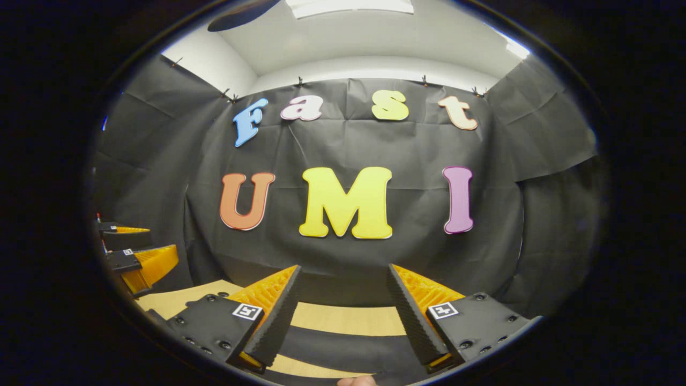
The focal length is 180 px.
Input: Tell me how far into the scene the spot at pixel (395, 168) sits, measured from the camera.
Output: around 29.3 inches
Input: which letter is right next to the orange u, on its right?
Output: the yellow m is just to the right of the orange u.
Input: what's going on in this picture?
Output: it's a fisheye view of colourful letters spelling "fast umi" on a black cloth backdrop, with a gripper's black and orange fingers in front.
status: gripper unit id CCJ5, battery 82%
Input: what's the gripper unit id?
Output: the gripper unit id is CCJ5.
